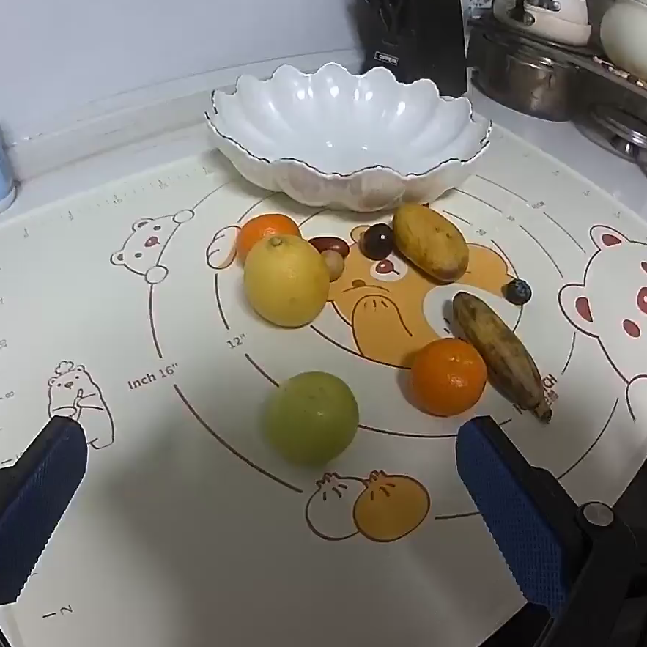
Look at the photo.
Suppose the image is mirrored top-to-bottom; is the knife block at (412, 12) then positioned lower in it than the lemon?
Yes.
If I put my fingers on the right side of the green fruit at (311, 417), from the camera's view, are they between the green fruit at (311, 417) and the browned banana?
Yes.
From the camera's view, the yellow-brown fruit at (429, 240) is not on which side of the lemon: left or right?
Left.
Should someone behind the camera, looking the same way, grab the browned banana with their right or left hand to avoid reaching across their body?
Right.
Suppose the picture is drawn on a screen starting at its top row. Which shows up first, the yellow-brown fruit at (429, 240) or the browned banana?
The yellow-brown fruit.
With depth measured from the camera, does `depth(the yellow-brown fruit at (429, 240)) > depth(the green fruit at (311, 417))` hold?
Yes.
